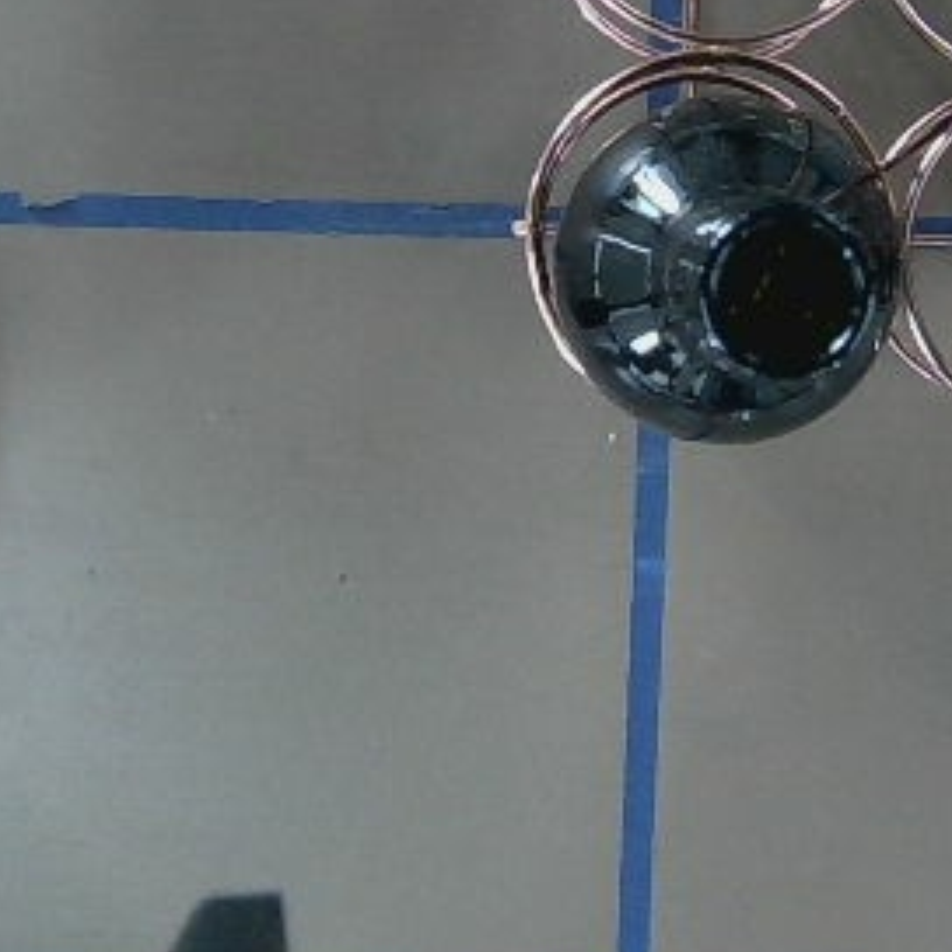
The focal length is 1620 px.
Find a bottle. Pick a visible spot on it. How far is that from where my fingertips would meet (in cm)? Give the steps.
Where the fingertips would meet: at (774, 919), depth ≈ 16.0 cm
Bottle: at (726, 253), depth ≈ 23.2 cm
Ahead = object depth − fingertip depth = 23.2 − 16.0 = 7.2 cm
Right of the fingertips ≈ -0.2 cm
Down from the fingertips ≈ -6.8 cm
Total distance = √(ahead² + right² + down²) = √(7.2² + (-0.2)² + (-6.8)²) = 9.9 cm
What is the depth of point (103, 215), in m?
0.479
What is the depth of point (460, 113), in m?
0.480
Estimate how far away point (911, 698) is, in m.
0.499
